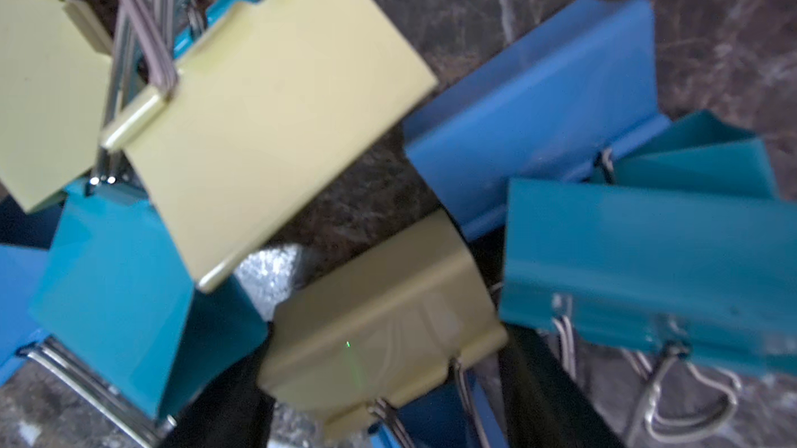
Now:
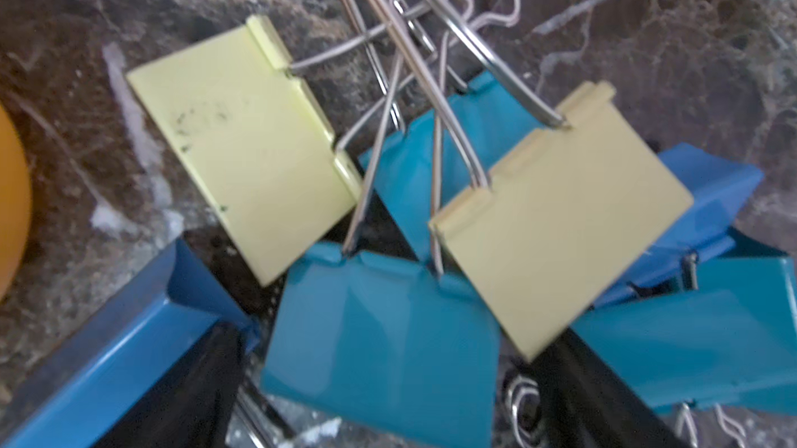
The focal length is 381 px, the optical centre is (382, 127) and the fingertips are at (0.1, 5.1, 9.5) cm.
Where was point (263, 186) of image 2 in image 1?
[18, 112]
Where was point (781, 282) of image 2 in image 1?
[752, 177]
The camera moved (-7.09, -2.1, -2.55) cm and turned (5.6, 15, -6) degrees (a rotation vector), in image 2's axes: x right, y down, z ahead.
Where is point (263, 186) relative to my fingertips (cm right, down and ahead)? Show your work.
Same point in image 1: (18, 112)
Lens distortion: small
Without the rotation = (18, 112) rotated by (-5.6, -15, 6) degrees = (-237, 92)
Disparity in x = -237 - 263 = -500 px
Pixels from centre = -237 - 382 = -619 px
Depth = (focal length · move right - pixels from centre · move ahead) / disparity = (381 · (-7.09) - (-619) · (-2.55)) / (-500) = (-2701.29 - 1578.45) / (-500) = -4279.74 / (-500) = 8.6 cm
Right of the camera = (x - centre x) · depth / focal length = (263 - 382) · 8.6 / 381 = -2.7 cm
Down from the camera = (y - centre y) · depth / focal length = (186 - 127) · 8.6 / 381 = 1.3 cm
Offset = (right, down, depth) - fingertips = (-2.7, 1.3, 8.6) - (0.1, 5.1, 9.5) = (-2.8, -3.8, -0.9) cm
If I closed now, would that point be between the fingertips? no
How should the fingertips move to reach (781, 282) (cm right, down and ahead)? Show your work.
Same point in image 1: (752, 177)
Lens distortion: small
Without the rotation = (752, 177) rotated by (-5.6, -15, 6) degrees = (592, 231)
Disparity in x = 592 - 781 = -189 px
Pixels from centre = 592 - 382 = 210 px
Depth = (focal length · move right - pixels from centre · move ahead) / disparity = (381 · (-7.09) - 210 · (-2.55)) / (-189) = (-2701.29 - (-535.5)) / (-189) = -2165.79 / (-189) = 11.5 cm
Right of the camera ≈ 12.1 cm
Down from the camera ≈ 4.3 cm
Offset = (right, down, depth) - fingertips = (12.1, 4.3, 11.5) - (0.1, 5.1, 9.5) = (12.0, -0.8, 2.0) cm
If I closed now, would that point be between the fingertips? no
